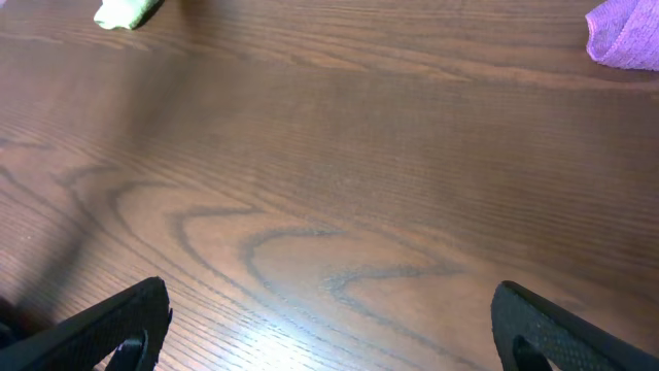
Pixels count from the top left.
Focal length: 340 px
[request] sideways and vertical correction to aim the gripper at the cloth at x=623, y=21? Answer in a sentence.
[reply] The alignment correction needed for the cloth at x=623, y=21 in the gripper's frame is 24.1 cm to the right and 8.0 cm up.
[request] What's the distance to the cloth at x=623, y=21 from the camera position? Answer in a sentence.
[reply] Seen from the camera, the cloth at x=623, y=21 lies at a depth of 27.0 cm.
